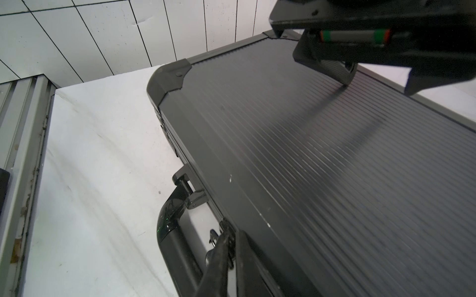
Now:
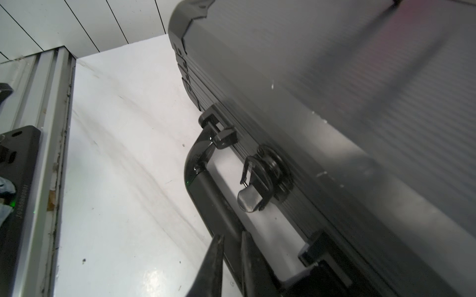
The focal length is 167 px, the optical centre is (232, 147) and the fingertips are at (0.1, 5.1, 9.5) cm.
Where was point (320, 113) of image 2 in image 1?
[266, 216]
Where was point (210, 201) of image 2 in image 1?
[180, 262]
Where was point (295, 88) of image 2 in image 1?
[248, 186]
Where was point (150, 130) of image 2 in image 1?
[127, 174]
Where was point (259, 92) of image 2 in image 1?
[219, 180]
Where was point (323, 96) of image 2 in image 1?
[269, 194]
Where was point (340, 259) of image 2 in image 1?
out of view
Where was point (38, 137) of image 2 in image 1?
[7, 180]
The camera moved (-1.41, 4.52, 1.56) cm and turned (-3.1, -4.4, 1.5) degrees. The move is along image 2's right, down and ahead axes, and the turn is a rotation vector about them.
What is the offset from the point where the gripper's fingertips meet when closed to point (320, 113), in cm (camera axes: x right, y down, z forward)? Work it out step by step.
Match in image 1: (266, 216)
Lens distortion: small, but non-square pixels can throw off triangulation
Depth ≈ 7.6 cm
Right of the camera = (x - centre x) * depth / focal length = (320 - 232) * 7.6 / 167 = 4.0 cm
Down from the camera = (y - centre y) * depth / focal length = (113 - 147) * 7.6 / 167 = -1.5 cm
Offset = (right, down, depth) - fingertips = (4.0, -1.5, 7.6) - (0.1, 5.1, 9.5) = (3.9, -6.6, -1.9) cm
Would closing now pinch that exact spot? no
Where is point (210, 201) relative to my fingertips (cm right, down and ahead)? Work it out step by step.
Match in image 1: (180, 262)
Lens distortion: small, but non-square pixels can throw off triangulation
Depth ≈ 13.5 cm
Right of the camera ≈ -1.8 cm
Down from the camera ≈ 4.1 cm
Offset = (right, down, depth) - fingertips = (-1.8, 4.1, 13.5) - (0.1, 5.1, 9.5) = (-1.9, -1.0, 4.0) cm
Would closing now pinch that exact spot? no
